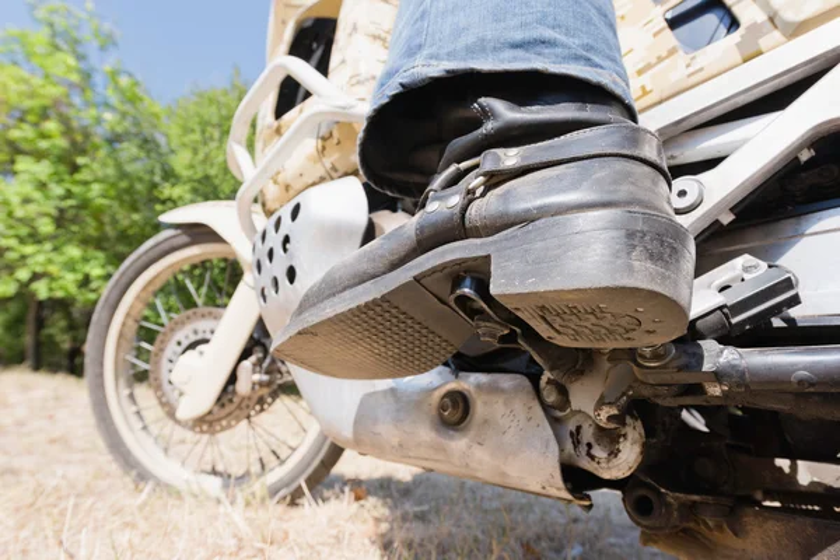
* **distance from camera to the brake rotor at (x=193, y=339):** 158.3 cm
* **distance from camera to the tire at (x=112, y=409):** 157.4 cm
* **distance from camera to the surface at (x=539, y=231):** 62.2 cm
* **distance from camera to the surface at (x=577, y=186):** 63.0 cm
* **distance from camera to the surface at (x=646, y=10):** 84.9 cm
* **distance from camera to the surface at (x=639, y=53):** 83.6 cm
